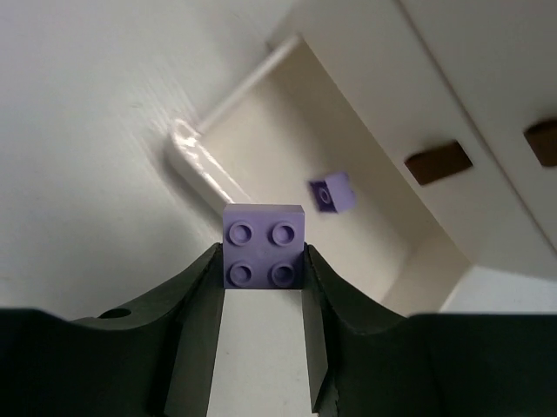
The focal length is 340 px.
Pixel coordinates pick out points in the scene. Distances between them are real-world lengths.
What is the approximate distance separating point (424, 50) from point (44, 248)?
273 millimetres

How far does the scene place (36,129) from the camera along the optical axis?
239 mm

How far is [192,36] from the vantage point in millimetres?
276

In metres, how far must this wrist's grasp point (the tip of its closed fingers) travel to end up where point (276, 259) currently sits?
0.02

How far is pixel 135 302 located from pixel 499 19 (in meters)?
0.17

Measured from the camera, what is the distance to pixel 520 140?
16.8 cm

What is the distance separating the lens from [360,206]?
33.4cm

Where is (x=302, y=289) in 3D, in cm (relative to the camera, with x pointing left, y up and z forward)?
(-0.9, -3.0, 13.6)

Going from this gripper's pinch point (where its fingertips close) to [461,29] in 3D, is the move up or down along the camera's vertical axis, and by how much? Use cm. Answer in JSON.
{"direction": "up", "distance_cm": 9.7}

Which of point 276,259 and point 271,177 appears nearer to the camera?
point 276,259

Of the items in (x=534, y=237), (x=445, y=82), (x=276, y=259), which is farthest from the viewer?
(x=534, y=237)

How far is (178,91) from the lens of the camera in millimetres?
274

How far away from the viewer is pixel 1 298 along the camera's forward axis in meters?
0.23

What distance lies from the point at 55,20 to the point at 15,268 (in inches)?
7.04

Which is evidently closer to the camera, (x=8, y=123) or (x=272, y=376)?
(x=8, y=123)

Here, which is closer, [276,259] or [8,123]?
[276,259]

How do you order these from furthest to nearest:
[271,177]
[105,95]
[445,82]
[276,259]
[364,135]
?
1. [364,135]
2. [271,177]
3. [105,95]
4. [445,82]
5. [276,259]

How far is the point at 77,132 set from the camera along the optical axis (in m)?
0.25

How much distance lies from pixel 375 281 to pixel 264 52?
0.24m

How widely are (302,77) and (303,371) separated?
273mm

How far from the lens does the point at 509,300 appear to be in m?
0.42

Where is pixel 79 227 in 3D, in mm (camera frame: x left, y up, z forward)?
(147, -10, 250)

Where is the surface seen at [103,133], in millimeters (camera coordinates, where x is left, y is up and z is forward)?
(132, 61, 255)

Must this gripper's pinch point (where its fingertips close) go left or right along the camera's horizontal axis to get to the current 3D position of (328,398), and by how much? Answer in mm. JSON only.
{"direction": "right", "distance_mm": 17}

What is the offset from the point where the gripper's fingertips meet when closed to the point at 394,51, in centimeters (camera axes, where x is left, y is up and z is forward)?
(-6.9, 10.5, 3.4)

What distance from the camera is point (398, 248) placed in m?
0.35

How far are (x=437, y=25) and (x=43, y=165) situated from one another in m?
0.26
